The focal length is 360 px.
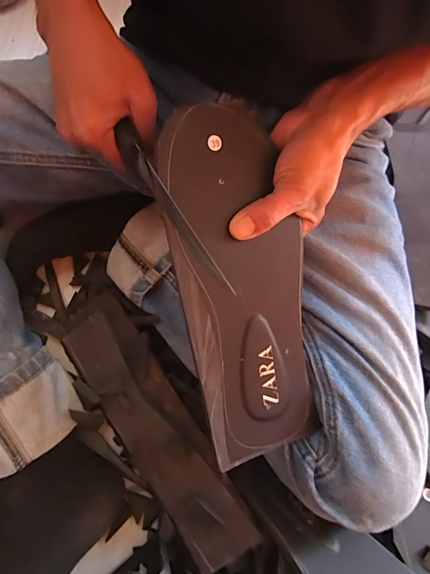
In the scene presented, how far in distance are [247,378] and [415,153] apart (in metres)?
0.397

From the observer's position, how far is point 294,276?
28.4 centimetres

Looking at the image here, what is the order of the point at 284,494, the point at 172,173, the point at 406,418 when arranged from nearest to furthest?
1. the point at 172,173
2. the point at 406,418
3. the point at 284,494

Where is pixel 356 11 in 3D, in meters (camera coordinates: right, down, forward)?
(0.087, -0.170, 0.217)

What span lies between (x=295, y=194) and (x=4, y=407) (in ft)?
0.989

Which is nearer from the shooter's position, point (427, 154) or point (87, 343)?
point (87, 343)

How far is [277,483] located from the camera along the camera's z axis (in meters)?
0.341

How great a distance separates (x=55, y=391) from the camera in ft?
1.188

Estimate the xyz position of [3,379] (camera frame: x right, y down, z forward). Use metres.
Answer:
(-0.187, 0.082, 0.323)

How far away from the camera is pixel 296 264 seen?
284 millimetres

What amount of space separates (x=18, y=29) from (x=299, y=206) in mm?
594

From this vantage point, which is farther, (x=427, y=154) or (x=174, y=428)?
(x=427, y=154)

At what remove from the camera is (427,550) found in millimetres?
310

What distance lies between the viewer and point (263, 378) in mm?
281

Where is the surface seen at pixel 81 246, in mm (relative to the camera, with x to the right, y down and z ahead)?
(-167, -52, 451)

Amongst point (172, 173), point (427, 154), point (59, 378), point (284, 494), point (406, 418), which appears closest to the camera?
point (172, 173)

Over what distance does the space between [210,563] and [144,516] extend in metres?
0.085

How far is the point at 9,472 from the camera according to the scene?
0.314 m

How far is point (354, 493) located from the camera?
27.1 cm

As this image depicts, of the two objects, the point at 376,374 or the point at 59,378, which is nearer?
the point at 376,374

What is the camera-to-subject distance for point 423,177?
1.523 feet

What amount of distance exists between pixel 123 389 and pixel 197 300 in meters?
0.157

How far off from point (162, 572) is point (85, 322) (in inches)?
8.99
